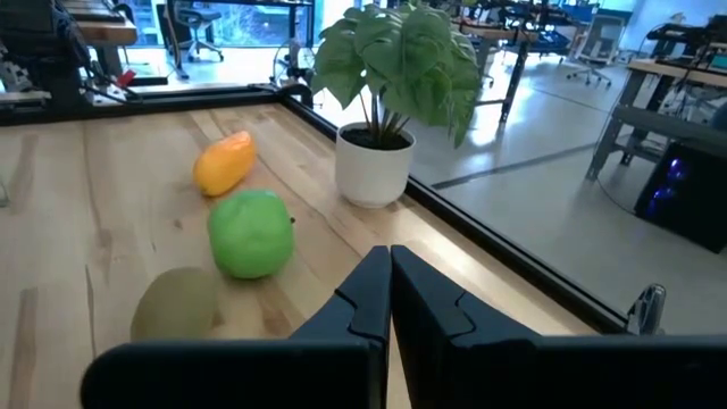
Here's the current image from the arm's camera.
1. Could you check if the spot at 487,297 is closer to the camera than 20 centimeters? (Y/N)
N
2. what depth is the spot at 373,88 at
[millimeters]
Approximately 315 millimeters
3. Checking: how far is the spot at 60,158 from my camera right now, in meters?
Approximately 0.490 meters
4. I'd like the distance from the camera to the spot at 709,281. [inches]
Approximately 71.3 inches
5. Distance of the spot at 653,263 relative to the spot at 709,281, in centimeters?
Approximately 23.7 centimeters
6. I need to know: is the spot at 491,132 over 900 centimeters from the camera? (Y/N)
N
